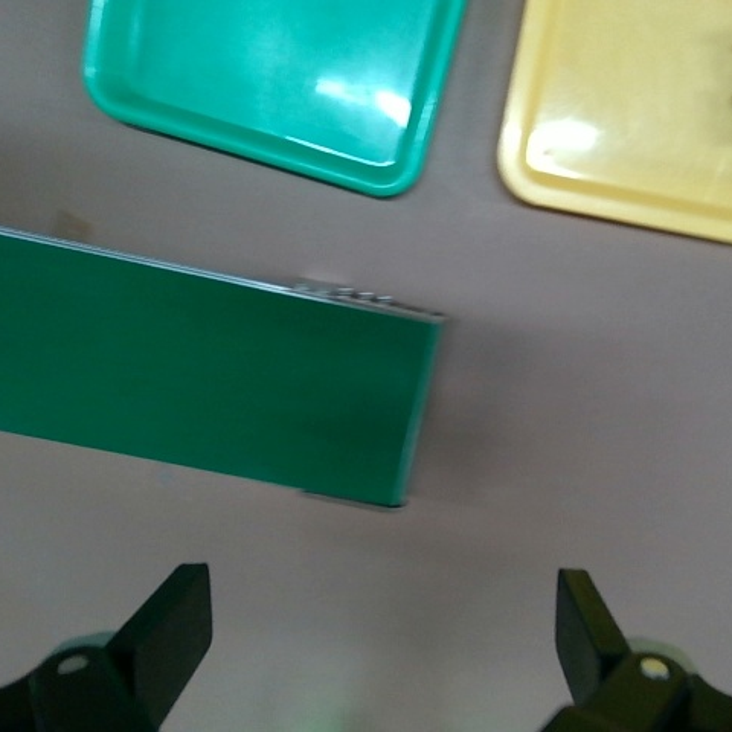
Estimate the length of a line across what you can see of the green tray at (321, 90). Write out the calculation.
True span ≈ 25.1 cm
Edges: (93, 98), (438, 98)
Apparent span = 438 - 93 = 345 px
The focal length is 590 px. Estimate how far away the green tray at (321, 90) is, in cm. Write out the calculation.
Distance = focal length × true span / apparent span = 590 × 25.1 / 345 = 42.9 cm
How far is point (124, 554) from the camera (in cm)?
55.6
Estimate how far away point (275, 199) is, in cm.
46.8
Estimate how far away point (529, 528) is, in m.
0.54
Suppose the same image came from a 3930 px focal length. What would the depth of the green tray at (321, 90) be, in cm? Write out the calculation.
Distance = focal length × true span / apparent span = 3930 × 25.1 / 345 = 285.9 cm
